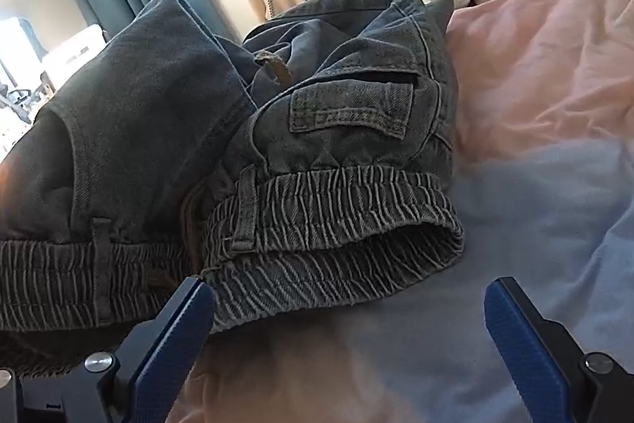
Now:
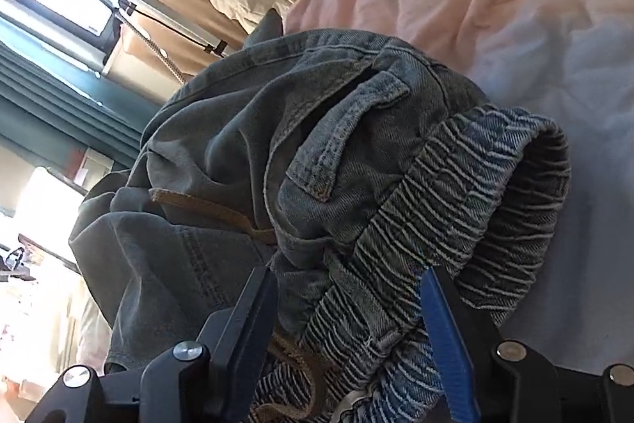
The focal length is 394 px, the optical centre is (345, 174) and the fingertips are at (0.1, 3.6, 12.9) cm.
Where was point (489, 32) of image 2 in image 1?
out of view
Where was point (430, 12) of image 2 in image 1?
[613, 78]
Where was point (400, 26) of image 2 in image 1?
[580, 76]
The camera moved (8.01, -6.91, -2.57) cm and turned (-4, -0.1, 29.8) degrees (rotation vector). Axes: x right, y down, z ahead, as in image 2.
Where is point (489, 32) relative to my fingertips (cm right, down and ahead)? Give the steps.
In image 1: out of view, so can't triangulate
Depth ≈ 23.4 cm
Right of the camera ≈ 9.4 cm
Down from the camera ≈ -9.3 cm
Offset = (right, down, depth) − fingertips = (9.4, -9.3, 23.4) − (0.1, 3.6, 12.9) = (9.3, -12.9, 10.5) cm
Between the fingers? no
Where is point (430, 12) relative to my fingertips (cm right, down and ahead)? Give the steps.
In image 1: (613, 78)
Lens distortion: too large to triangulate
Depth ≈ 27.2 cm
Right of the camera ≈ 6.3 cm
Down from the camera ≈ -12.1 cm
Offset = (right, down, depth) − fingertips = (6.3, -12.1, 27.2) − (0.1, 3.6, 12.9) = (6.2, -15.7, 14.3) cm
Between the fingers? no
